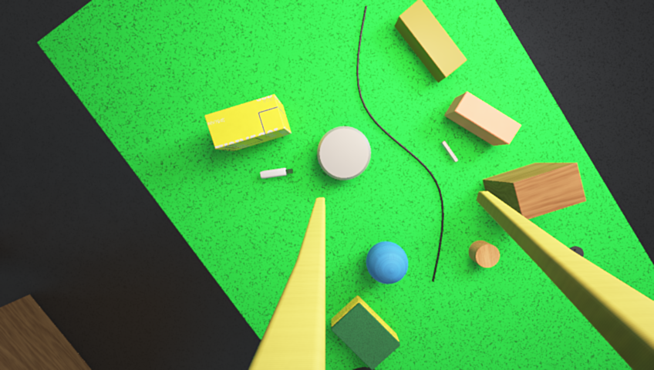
Is the gripper to the left of the driver bit in the image?
Answer:
Yes
gripper to the surface at (402,35) move?? left right up down fwd back
A rough figure will do. Spell it out.
Answer:
Right: nine centimetres, up: eight centimetres, forward: thirty-seven centimetres
how far is the plug in front of gripper along the direction its pointing
A rough figure will do. Spell it out.
Answer:
Twenty-eight centimetres
relative position of the block located at (429,41) wrt fingertips in gripper coords
A rough figure will do. Spell it out.
Answer:
Right: twelve centimetres, up: seven centimetres, forward: thirty-four centimetres
Is the block located at (482,119) inside 15 centimetres of the manipulator's finger tips?
Answer:
No
